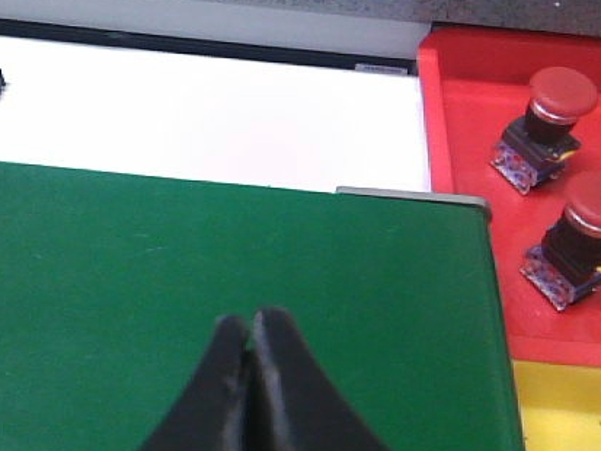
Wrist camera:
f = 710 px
What is the distance between the camera and point (168, 380)? (in mm)
297 mm.

What is the distance between the camera and point (492, 351)? (in mm)
323 mm.

What is the distance between the camera and point (296, 143)? (in mm)
476 mm.

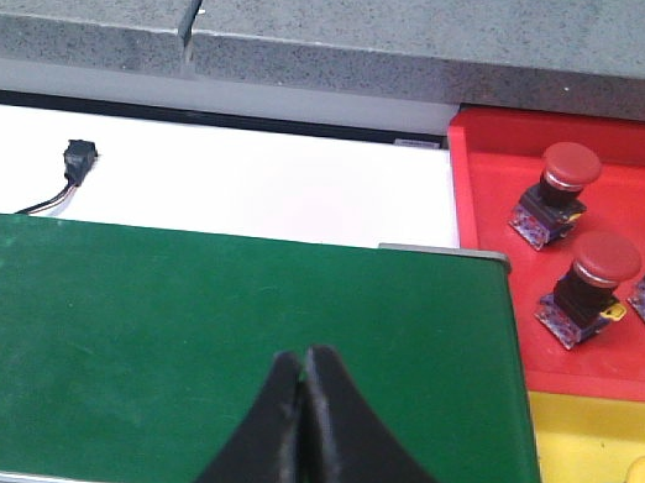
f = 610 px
What is the distance between the camera and point (84, 78)? (in mm)
504 mm.

What is the distance between the camera and point (157, 276)? (in mm)
338 mm.

What is the distance between the camera and point (116, 456)? (in mm)
276 mm.

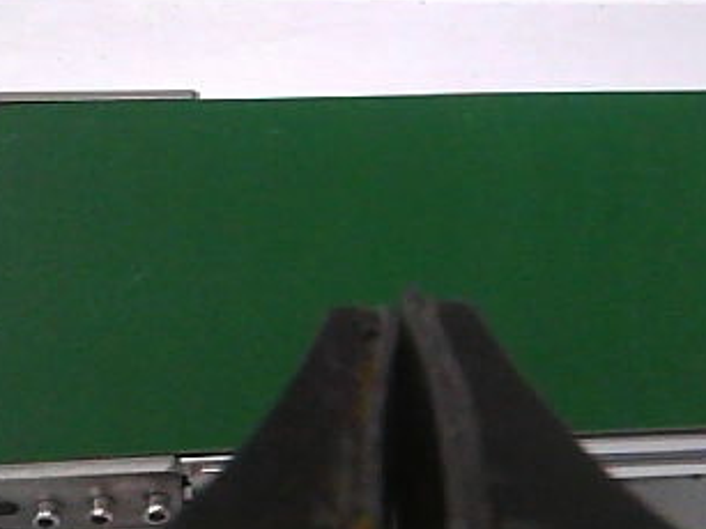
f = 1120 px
What is the distance between the camera and point (490, 86)? (in mm)
538 mm.

What is the distance between the camera and point (380, 451)? (in mm)
92 mm.

What is the distance between the camera and point (571, 221)? (in mm)
383 mm.

